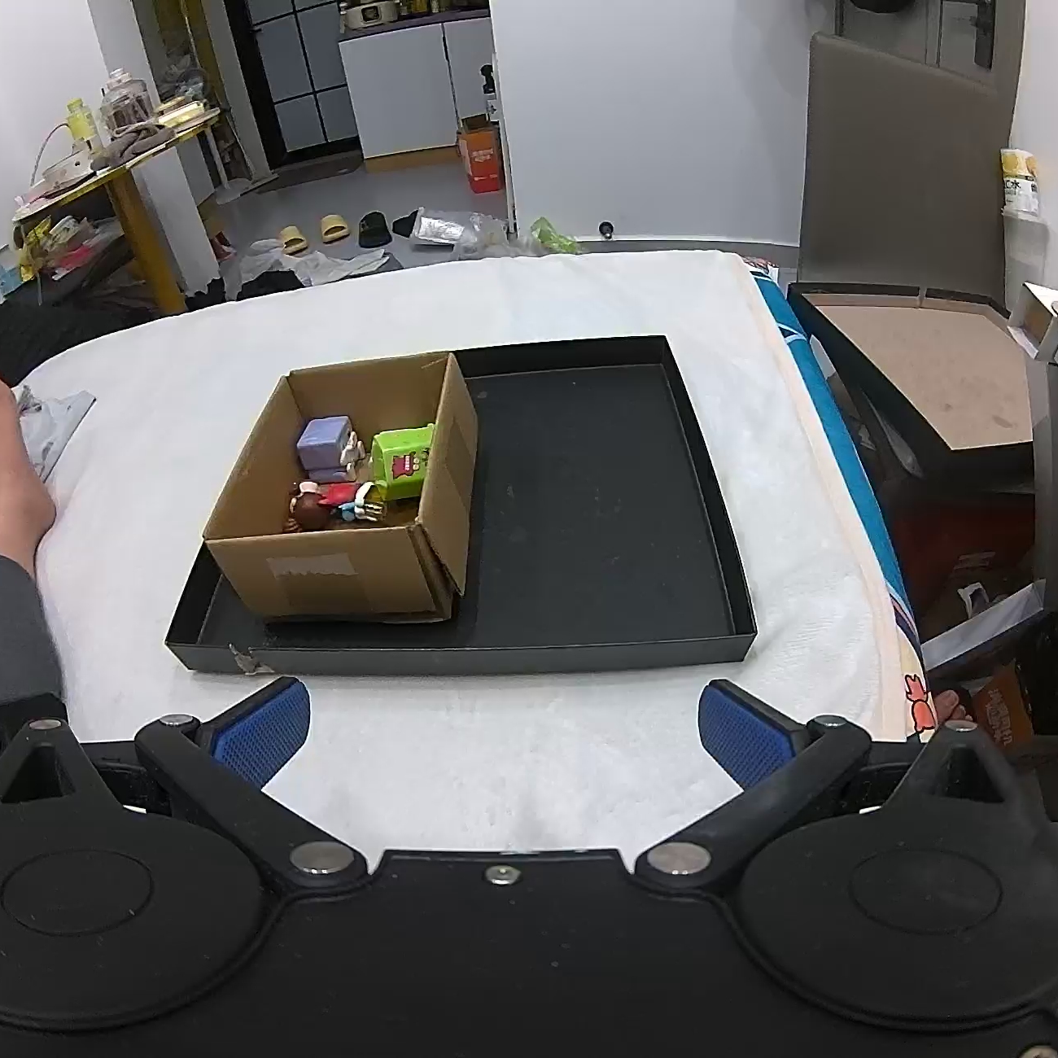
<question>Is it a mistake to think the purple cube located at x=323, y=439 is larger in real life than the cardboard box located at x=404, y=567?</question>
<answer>yes</answer>
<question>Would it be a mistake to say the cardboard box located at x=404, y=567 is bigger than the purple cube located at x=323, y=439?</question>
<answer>no</answer>
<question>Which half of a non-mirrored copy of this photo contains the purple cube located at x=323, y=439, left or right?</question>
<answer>left</answer>
